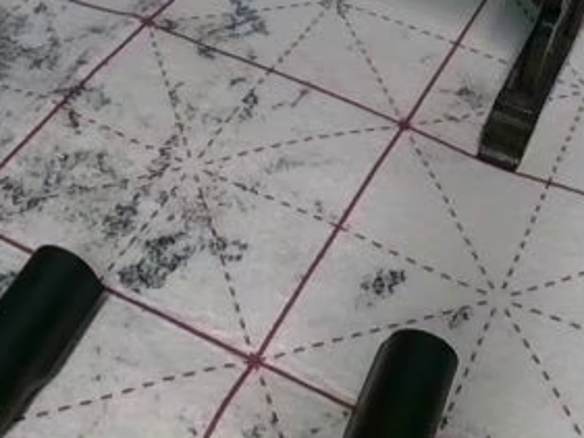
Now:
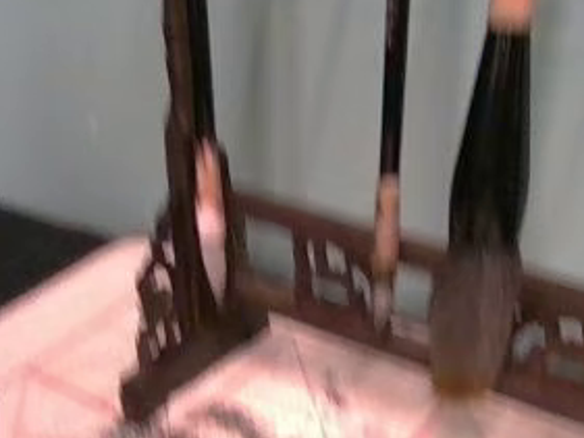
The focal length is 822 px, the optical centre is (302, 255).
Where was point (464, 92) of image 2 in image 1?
out of view
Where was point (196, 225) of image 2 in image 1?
out of view
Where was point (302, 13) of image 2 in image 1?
out of view
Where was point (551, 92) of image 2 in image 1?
out of view
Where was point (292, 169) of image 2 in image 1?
out of view
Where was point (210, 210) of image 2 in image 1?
out of view
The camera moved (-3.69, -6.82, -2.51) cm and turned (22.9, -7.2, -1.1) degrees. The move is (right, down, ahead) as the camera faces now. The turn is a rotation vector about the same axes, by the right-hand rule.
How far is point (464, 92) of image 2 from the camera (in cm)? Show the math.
In image 1: out of view, so can't triangulate
Depth ~ 38.9 cm
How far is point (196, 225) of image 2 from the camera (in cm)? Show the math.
In image 1: out of view, so can't triangulate
Depth ~ 36.1 cm
